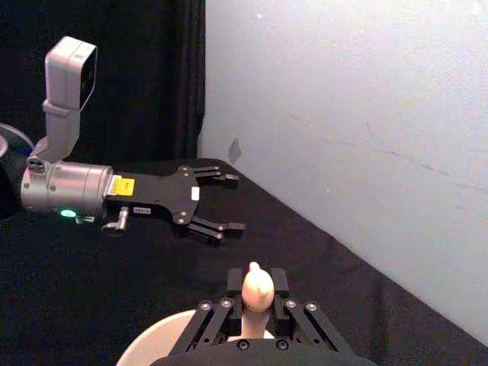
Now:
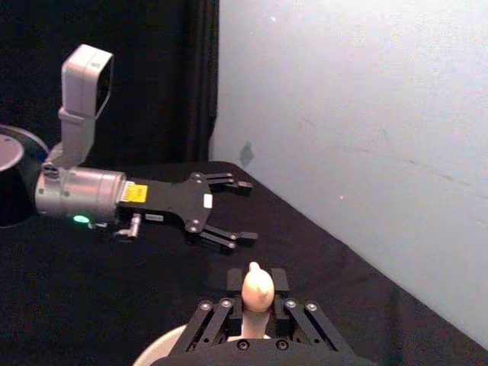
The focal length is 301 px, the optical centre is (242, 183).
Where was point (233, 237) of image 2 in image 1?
[221, 228]
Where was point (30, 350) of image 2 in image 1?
[18, 345]
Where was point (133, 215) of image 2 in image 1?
[121, 208]
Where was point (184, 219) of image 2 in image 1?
[171, 212]
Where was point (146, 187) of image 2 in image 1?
[133, 180]
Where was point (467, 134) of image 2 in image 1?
[445, 125]
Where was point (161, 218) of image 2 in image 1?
[148, 211]
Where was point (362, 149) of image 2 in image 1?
[347, 143]
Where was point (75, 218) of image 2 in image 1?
[61, 212]
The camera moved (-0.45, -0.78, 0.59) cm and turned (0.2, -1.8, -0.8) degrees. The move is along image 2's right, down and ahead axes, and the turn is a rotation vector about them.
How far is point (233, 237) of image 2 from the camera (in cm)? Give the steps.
In image 1: (221, 228)
Lens distortion: small
Corrected for the turn = (221, 228) rotated by (-0.2, 1.8, 0.8) degrees = (230, 229)
Shift in y = 229 - 237 = -8 px, too small to triangulate
Depth by eye ~ 31.1 cm
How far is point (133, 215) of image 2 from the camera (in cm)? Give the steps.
In image 1: (121, 208)
Lens distortion: small
Corrected for the turn = (121, 208) rotated by (-0.2, 1.8, 0.8) degrees = (131, 207)
Shift in y = 207 - 215 = -8 px, too small to triangulate
Depth by eye ~ 31.1 cm
